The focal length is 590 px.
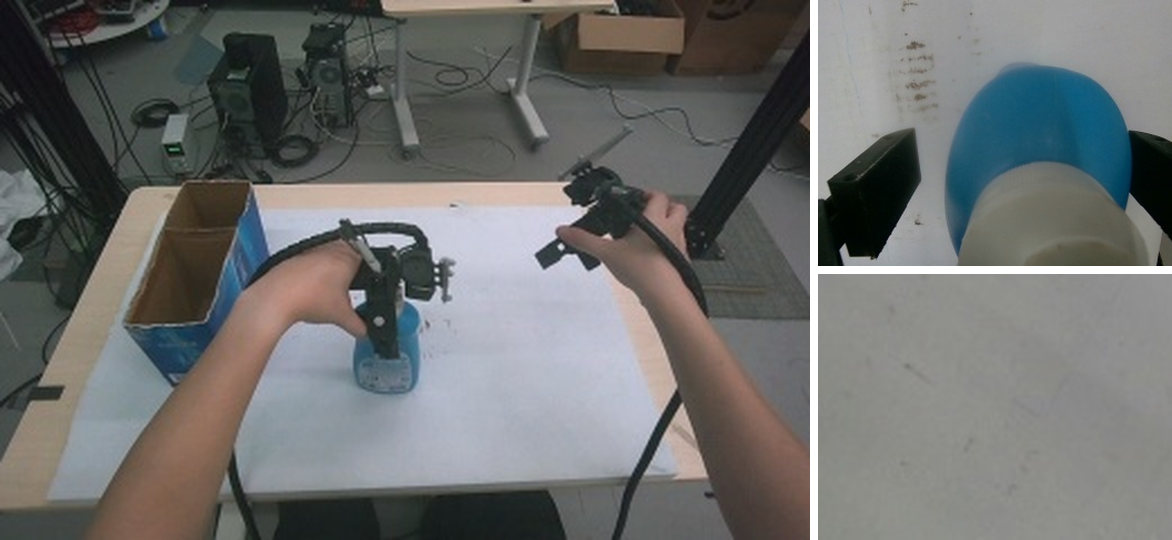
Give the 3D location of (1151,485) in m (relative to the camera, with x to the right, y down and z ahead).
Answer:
(0.068, 0.033, 0.268)

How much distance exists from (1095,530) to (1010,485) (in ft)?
0.14

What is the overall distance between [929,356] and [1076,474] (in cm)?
8.4

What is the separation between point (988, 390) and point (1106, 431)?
5.5 cm

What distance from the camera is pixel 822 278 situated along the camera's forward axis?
0.26 meters

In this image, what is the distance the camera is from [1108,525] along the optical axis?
267mm

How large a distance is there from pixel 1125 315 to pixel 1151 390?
0.04 m

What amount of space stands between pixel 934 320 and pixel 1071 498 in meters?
0.10

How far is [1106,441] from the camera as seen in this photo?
0.27 metres

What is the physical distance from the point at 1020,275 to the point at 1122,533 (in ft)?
0.40

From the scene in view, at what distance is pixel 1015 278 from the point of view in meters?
0.27

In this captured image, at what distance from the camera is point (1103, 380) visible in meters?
0.27

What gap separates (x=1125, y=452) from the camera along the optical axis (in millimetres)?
268

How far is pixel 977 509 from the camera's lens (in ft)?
0.87

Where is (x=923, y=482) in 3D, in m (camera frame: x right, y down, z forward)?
(-0.032, 0.033, 0.264)

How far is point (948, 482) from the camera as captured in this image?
0.866ft

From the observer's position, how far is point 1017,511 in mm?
265

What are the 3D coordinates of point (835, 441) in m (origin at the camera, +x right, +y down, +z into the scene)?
(-0.073, 0.016, 0.262)
